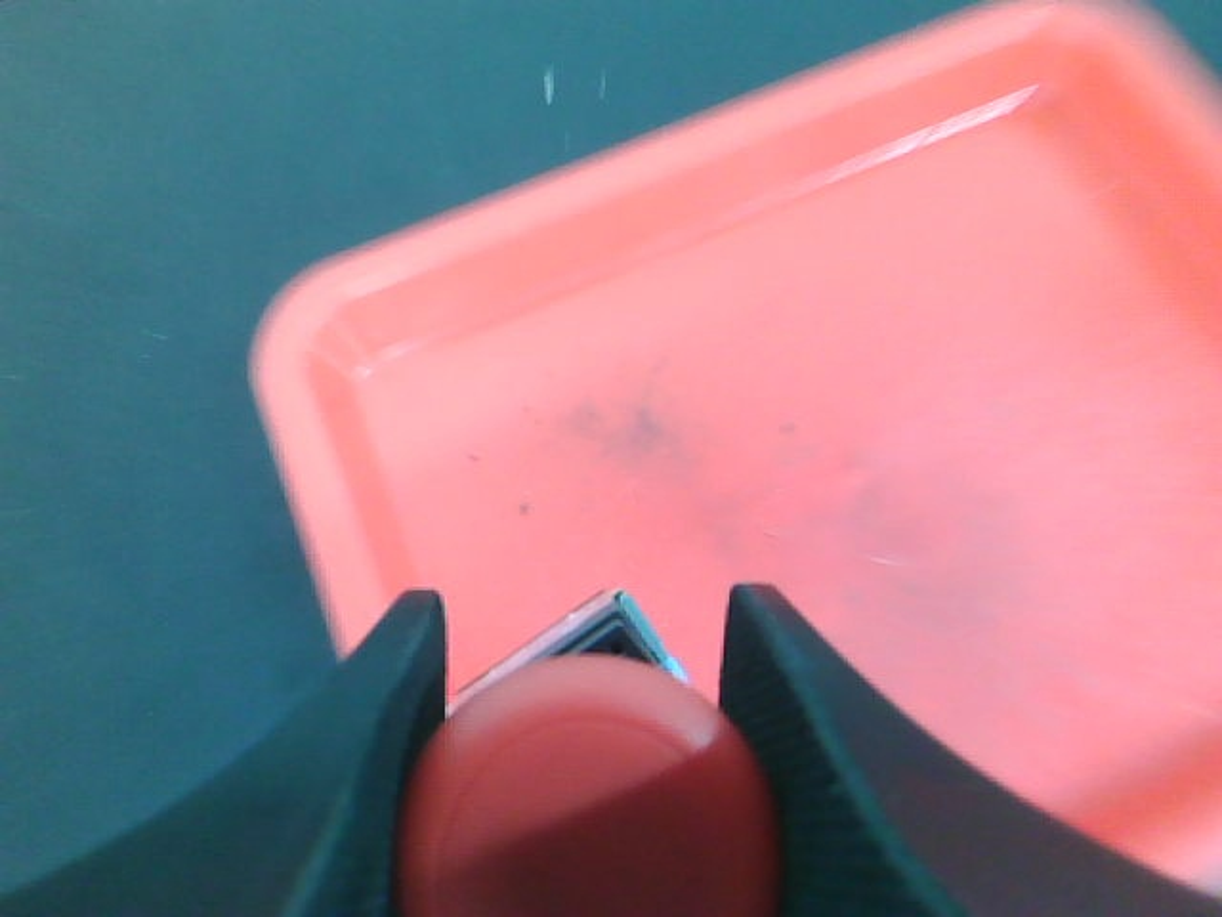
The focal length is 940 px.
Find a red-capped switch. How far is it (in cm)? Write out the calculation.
Position in the image: (594, 788)
Endpoints: (411, 785), (766, 785)
Size in pixels = 766 - 411 = 355 px
Real size ≈ 3.5 cm
Depth = focal length × real size / size in pixels = 940 × 3.5 / 355 = 9.3 cm
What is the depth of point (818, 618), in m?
0.290
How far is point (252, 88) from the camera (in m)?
0.384
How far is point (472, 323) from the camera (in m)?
0.333
